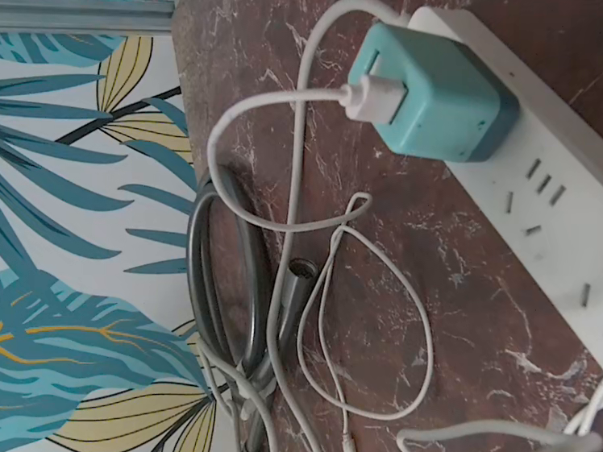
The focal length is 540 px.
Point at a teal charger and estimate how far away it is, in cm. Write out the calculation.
Position in the image: (458, 110)
Edges: (419, 156), (446, 38)
Size in pixels = sqrt((446 - 419)**2 + (156 - 38)**2) = 121 px
Real size ~ 4.1 cm
Depth = focal length * real size / size in pixels = 540 * 4.1 / 121 = 18.3 cm
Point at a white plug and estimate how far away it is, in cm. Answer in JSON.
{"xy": [372, 97], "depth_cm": 16.3}
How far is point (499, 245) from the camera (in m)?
0.243
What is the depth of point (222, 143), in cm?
55.2
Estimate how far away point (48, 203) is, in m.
0.637
